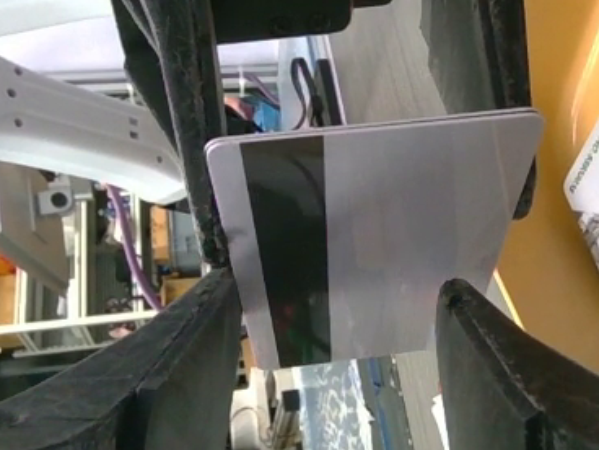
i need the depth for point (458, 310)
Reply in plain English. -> I'd say 11.7 centimeters.
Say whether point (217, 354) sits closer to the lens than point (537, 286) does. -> yes
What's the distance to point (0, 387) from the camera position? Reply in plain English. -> I'd estimate 417.7 centimeters.
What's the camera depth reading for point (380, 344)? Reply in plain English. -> About 15.2 centimeters.
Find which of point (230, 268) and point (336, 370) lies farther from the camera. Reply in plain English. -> Farther: point (336, 370)
